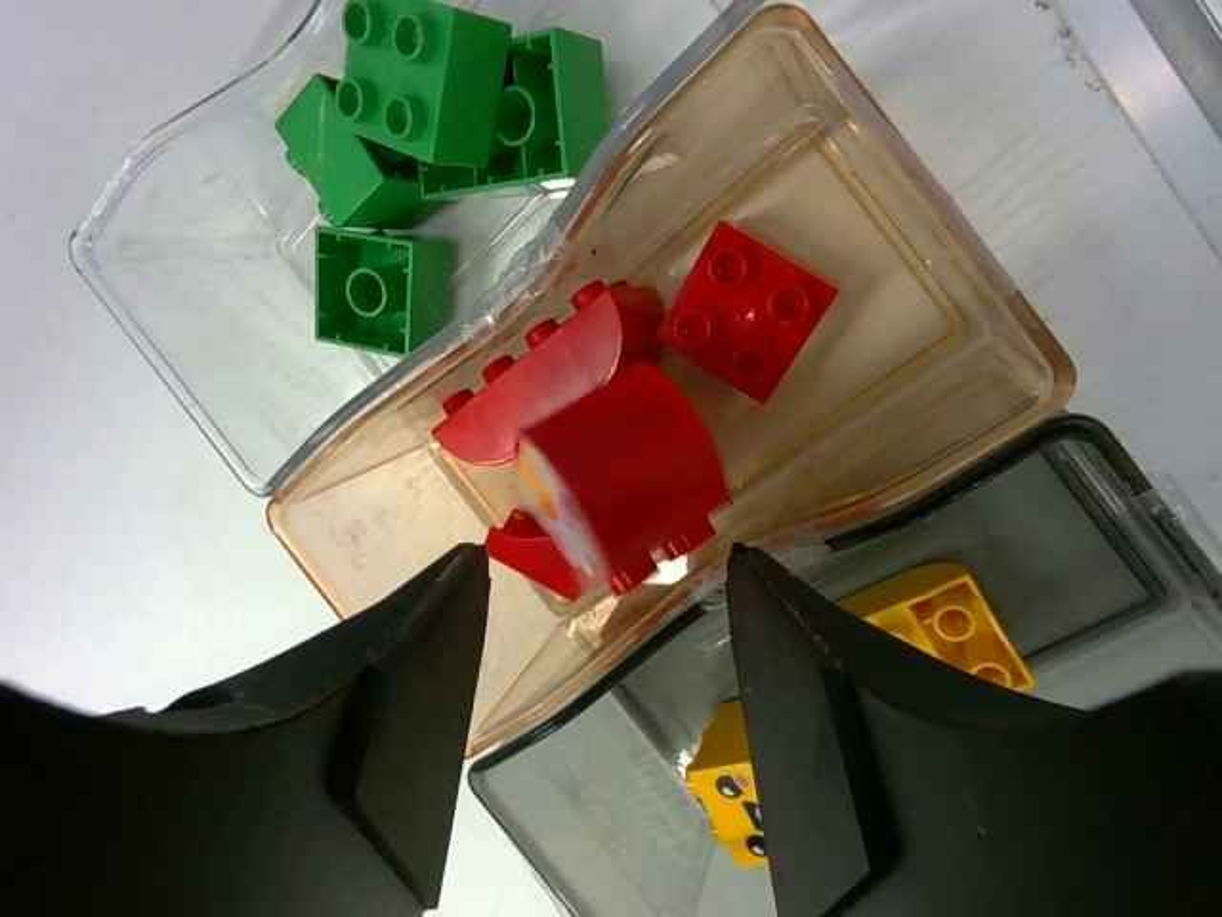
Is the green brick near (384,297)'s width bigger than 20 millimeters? yes
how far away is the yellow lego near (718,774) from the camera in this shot 0.197 meters
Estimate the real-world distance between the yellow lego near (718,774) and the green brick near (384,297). 0.155 meters
